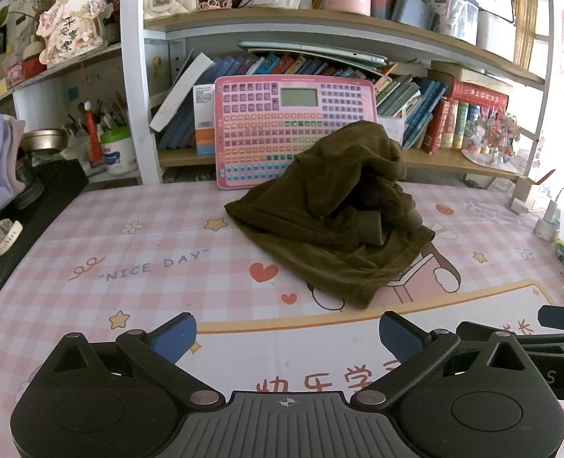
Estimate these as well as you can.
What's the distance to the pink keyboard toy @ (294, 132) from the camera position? Around 493mm
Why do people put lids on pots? A lid keeps heat and steam in, so food cooks faster.
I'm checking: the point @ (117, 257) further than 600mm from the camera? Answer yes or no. No
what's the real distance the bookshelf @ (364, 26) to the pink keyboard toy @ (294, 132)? Around 265mm
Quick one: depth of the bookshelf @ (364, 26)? Around 429mm
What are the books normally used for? They are normally used for reading and learning.
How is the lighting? The scene is brightly and fairly evenly lit.
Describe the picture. A black gripper reaches over a table with a pink checked cover, where a crumpled brown cloth lies in front of a pink panel of buttons and shelves of books.
